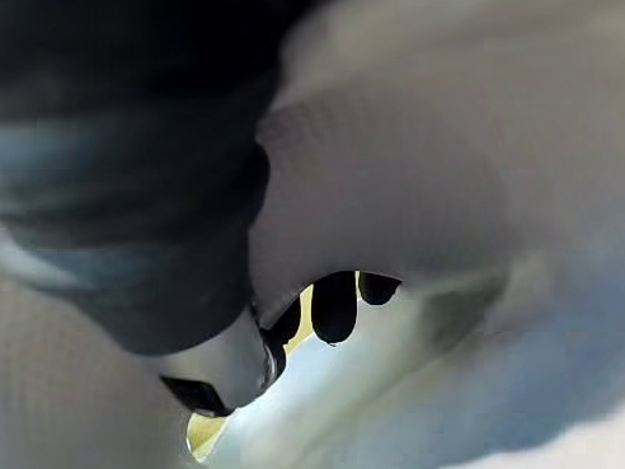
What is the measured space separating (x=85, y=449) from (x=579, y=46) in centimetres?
13.4

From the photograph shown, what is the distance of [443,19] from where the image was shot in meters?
0.063

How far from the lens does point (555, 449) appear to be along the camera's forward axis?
0.100 metres

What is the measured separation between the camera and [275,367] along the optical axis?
107mm

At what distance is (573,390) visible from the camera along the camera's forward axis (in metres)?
0.107

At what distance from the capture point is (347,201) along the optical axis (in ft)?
0.313

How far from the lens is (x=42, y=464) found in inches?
3.10

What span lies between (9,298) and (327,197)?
0.064 meters

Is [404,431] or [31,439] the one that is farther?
[404,431]

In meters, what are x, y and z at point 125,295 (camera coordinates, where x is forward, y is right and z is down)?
(0.060, -0.030, 0.010)

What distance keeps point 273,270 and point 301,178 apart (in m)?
0.027

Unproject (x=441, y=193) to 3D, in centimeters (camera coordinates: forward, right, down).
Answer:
(10.1, 3.4, -1.1)

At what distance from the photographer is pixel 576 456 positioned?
96 millimetres

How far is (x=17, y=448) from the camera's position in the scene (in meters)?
0.074

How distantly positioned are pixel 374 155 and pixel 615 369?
0.287 ft

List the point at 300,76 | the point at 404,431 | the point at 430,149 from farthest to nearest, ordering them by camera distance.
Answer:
1. the point at 404,431
2. the point at 430,149
3. the point at 300,76

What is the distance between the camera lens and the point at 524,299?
4.93 inches

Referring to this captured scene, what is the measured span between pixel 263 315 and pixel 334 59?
68 mm

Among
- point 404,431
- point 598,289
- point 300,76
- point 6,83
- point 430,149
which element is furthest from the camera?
point 404,431

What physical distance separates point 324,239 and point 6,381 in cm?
7.2

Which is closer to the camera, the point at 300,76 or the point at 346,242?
the point at 300,76

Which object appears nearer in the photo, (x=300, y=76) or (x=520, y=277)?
(x=300, y=76)

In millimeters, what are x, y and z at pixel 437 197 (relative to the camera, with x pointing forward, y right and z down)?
(101, 33, -10)
